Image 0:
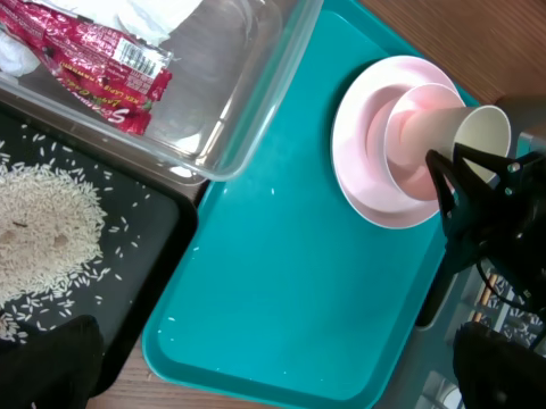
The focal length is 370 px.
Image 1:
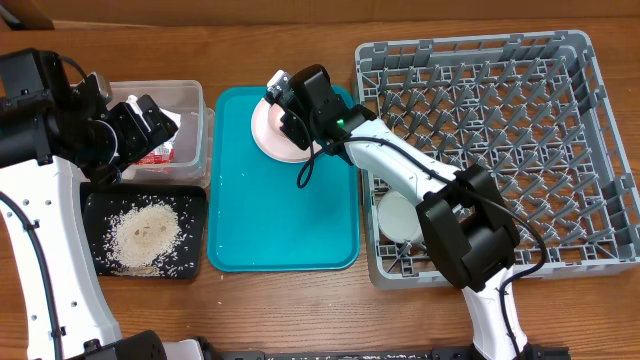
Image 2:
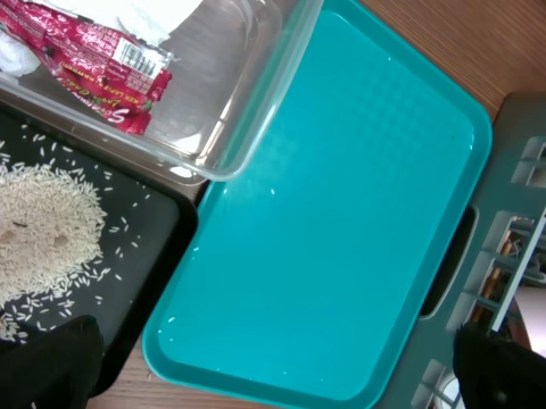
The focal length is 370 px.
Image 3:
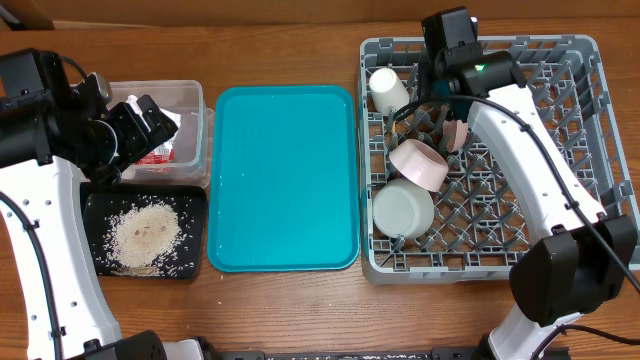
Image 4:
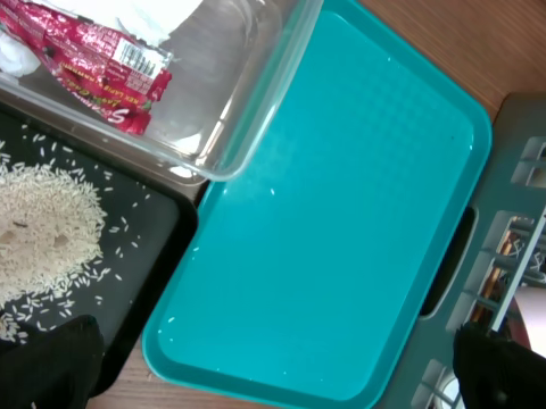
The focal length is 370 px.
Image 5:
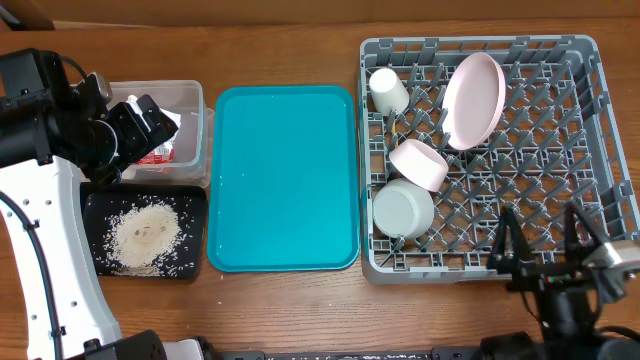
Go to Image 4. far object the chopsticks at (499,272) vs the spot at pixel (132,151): the chopsticks at (499,272)
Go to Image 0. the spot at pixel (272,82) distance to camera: 26.2 centimetres
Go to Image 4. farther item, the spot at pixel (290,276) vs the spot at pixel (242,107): the spot at pixel (290,276)
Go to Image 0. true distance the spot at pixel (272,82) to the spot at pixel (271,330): 25.9 centimetres
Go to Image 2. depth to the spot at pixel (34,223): 30.2 centimetres
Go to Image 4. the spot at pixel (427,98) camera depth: 42.7 centimetres
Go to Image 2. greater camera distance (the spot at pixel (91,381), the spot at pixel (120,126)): the spot at pixel (120,126)
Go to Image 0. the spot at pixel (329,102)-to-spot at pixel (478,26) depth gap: 6.5 centimetres
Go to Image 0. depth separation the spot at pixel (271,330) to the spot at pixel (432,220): 6.0 centimetres
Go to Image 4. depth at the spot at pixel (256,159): 36.4 centimetres
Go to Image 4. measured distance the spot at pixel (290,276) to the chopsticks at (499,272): 23.5 centimetres
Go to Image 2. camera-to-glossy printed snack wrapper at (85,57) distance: 26.7 centimetres
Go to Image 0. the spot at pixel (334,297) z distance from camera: 41.9 centimetres
